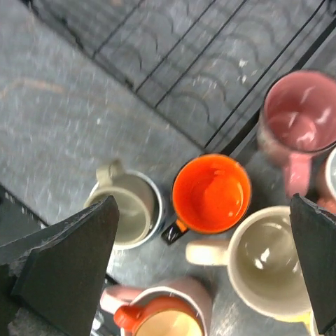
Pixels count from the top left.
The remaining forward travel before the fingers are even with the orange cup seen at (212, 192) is 15.0 centimetres.
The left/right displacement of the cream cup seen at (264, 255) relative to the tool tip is 5.9 centimetres to the right.
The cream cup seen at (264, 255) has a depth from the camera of 29.7 centimetres.
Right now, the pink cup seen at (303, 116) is 30.1 centimetres from the gripper tips.
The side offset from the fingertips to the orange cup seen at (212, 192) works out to 1.0 centimetres to the right.
